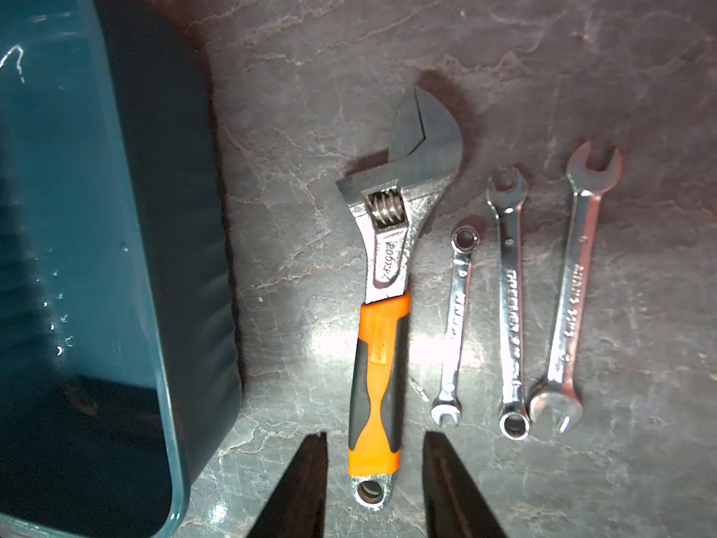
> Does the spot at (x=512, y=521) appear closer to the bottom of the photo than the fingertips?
yes
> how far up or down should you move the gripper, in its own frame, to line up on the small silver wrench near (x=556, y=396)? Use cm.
down by 3.7 cm
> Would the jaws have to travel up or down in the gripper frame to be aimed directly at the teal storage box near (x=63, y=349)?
down
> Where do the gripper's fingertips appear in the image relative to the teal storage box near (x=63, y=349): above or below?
below
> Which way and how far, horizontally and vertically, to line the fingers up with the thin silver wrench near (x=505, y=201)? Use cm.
right by 5.8 cm, up by 4.3 cm
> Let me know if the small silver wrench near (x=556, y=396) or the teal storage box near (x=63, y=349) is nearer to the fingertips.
the small silver wrench
